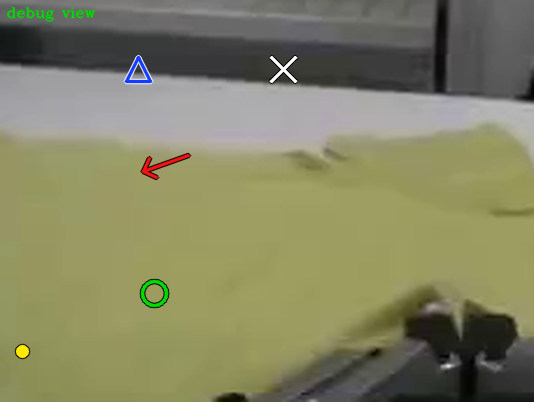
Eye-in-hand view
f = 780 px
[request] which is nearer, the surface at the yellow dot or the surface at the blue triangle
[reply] It's the surface at the yellow dot.
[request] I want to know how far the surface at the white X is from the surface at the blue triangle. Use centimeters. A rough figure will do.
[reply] approx 31 cm
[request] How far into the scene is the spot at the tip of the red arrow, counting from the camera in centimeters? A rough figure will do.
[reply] Maybe 58 cm.
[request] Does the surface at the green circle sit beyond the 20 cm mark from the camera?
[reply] yep
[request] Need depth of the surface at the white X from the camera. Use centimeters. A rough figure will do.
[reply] Close to 158 cm.
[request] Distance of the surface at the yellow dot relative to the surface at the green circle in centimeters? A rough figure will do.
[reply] Roughly 7 cm in a straight line.
